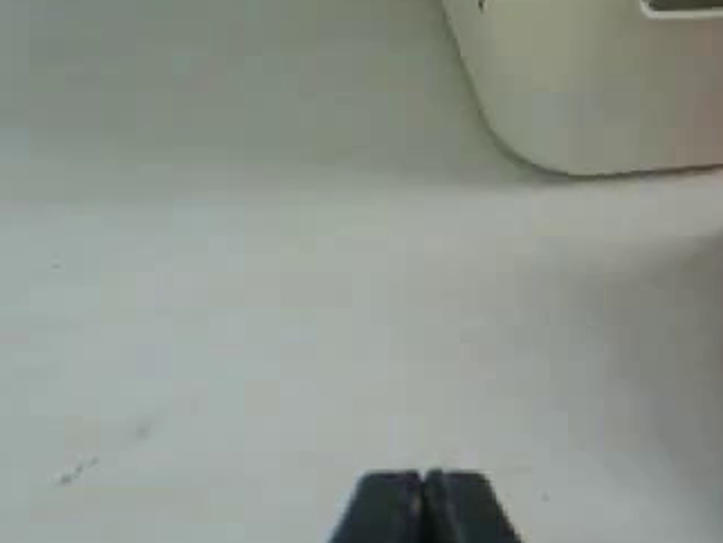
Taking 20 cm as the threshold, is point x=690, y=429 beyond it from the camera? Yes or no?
Yes

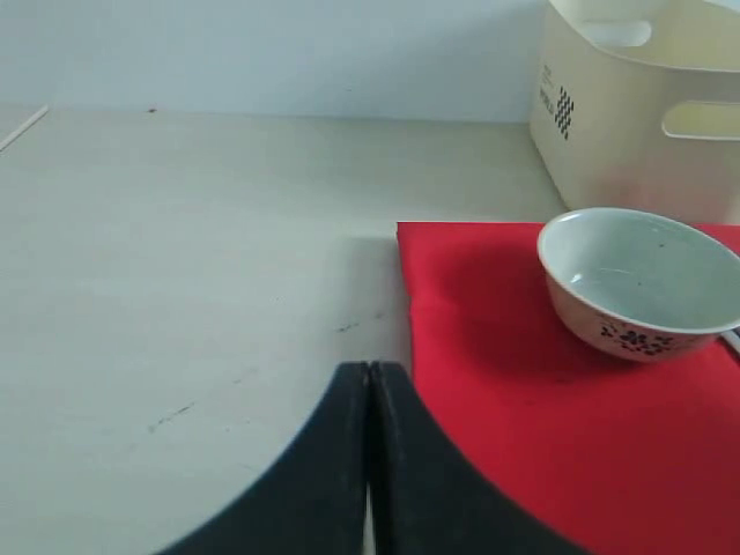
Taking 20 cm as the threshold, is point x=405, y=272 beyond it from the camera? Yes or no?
Yes

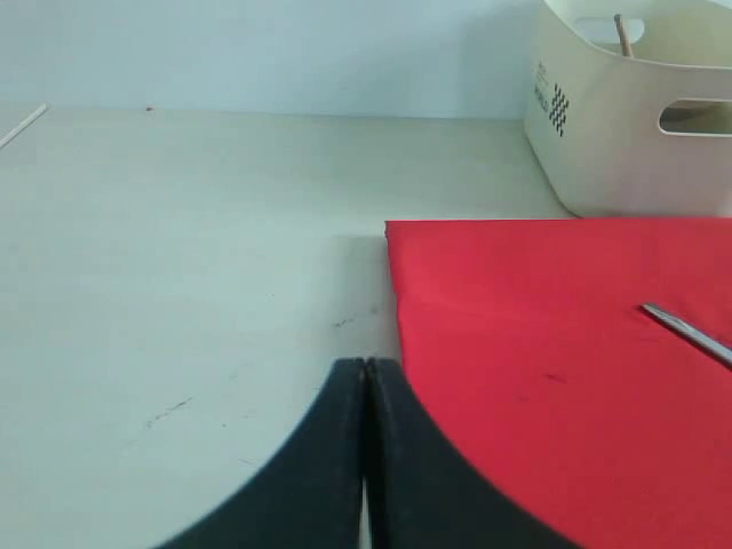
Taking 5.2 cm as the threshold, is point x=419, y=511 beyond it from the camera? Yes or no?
Yes

